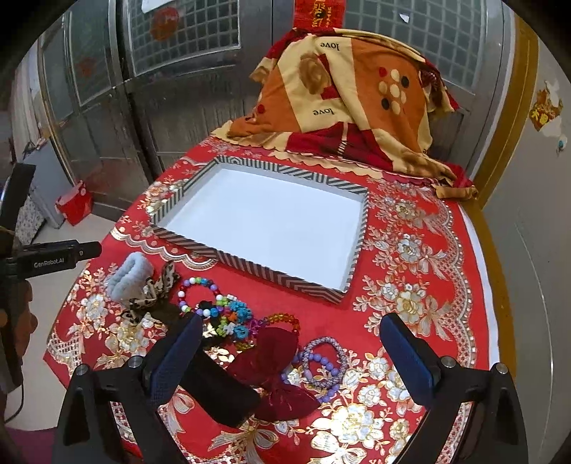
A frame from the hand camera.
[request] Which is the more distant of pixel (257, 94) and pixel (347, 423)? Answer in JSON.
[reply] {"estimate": "pixel (257, 94)"}
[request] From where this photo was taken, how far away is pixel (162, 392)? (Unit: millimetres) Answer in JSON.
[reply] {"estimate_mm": 63}
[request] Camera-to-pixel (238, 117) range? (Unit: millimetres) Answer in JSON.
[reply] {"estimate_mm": 773}
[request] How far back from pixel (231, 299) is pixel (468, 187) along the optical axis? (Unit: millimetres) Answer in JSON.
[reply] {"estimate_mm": 135}
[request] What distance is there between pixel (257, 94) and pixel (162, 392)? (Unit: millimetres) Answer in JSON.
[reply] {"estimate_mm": 902}
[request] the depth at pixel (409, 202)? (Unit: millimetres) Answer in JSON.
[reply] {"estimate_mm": 421}
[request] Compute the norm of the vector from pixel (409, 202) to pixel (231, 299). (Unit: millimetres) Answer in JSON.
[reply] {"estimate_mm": 409}
